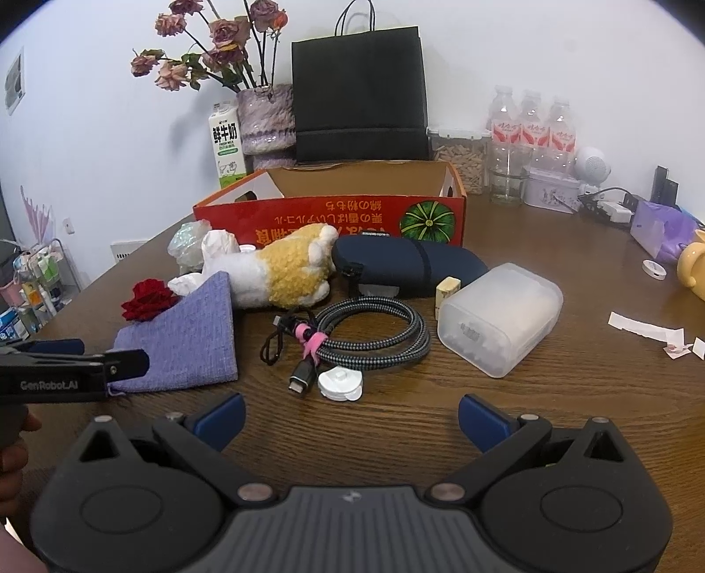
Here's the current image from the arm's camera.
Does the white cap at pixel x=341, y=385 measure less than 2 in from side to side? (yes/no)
Yes
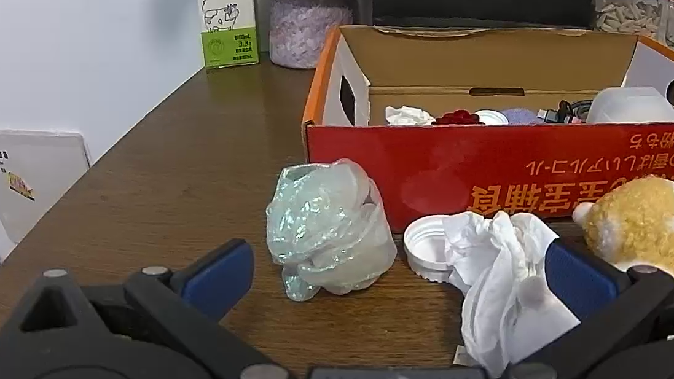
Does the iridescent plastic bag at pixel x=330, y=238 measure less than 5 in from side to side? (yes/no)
Yes
